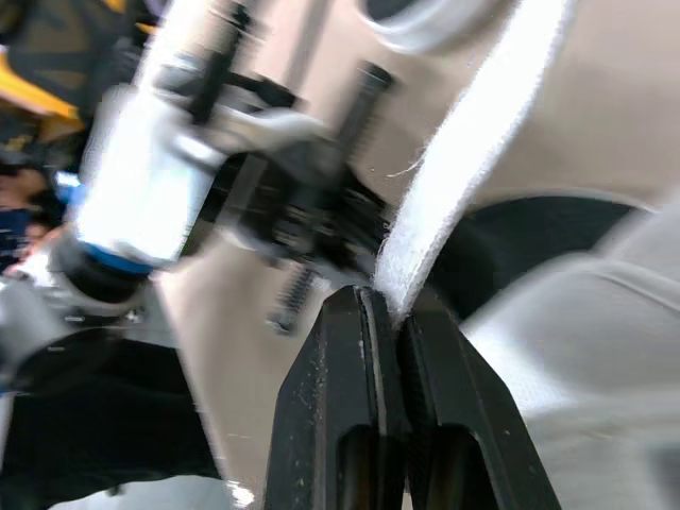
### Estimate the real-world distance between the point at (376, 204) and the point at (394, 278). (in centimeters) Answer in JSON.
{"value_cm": 10}

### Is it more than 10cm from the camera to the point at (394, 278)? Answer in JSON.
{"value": false}

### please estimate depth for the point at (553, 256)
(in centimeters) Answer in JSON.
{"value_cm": 15}

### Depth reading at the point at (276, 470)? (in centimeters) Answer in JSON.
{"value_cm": 6}

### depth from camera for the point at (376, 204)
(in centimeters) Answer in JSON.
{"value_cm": 18}

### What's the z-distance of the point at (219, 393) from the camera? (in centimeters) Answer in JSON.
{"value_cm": 30}

